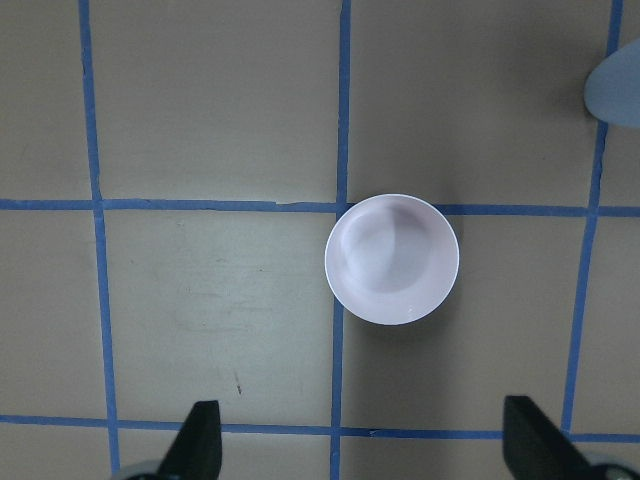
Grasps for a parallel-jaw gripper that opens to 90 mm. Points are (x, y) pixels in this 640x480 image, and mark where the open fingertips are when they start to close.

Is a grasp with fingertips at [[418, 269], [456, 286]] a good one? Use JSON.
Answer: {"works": true}

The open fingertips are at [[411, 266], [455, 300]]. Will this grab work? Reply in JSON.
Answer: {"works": true}

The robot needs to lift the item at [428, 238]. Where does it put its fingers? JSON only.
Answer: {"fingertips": [[410, 272], [453, 295]]}

